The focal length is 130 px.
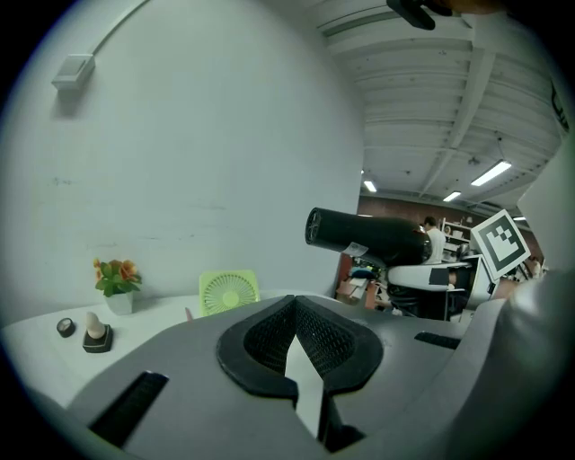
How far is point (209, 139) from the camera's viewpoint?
31.5 cm

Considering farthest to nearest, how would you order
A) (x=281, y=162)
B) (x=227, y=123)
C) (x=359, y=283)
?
1. (x=359, y=283)
2. (x=281, y=162)
3. (x=227, y=123)

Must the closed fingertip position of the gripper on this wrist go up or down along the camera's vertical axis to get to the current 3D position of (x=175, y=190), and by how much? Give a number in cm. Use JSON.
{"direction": "up", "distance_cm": 15.7}

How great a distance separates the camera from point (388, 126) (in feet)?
5.100

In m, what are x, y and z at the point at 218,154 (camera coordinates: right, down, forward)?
(-0.215, -0.223, 0.347)

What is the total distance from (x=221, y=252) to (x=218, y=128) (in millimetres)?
386

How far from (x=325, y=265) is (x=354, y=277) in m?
0.496

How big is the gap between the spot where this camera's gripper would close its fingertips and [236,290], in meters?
0.227

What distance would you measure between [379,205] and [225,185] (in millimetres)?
6484

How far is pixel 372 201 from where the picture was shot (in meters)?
5.490

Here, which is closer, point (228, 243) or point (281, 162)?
point (228, 243)

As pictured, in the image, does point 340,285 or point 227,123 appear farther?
point 340,285

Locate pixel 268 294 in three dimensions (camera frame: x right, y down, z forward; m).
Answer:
(-0.077, 0.215, 0.425)

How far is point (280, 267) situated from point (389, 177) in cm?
479.1

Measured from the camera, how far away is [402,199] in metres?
4.611

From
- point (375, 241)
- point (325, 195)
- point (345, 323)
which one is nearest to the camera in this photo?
point (345, 323)

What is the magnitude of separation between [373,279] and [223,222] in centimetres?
153.9

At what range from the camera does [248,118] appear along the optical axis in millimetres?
377

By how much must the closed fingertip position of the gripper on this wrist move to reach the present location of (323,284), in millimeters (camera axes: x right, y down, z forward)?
(279, 430, 1028)

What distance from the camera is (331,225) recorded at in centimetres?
15.0

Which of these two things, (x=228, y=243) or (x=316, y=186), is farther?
(x=316, y=186)

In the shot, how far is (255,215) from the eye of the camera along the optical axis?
490 millimetres

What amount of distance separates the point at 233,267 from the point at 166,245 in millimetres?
229

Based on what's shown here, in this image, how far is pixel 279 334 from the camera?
3.22 inches

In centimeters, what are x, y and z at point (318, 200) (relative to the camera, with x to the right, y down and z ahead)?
(16.3, -17.4, 79.7)

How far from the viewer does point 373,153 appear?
2.650 meters

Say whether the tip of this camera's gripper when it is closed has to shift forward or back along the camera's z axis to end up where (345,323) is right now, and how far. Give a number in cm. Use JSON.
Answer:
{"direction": "back", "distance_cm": 4.6}
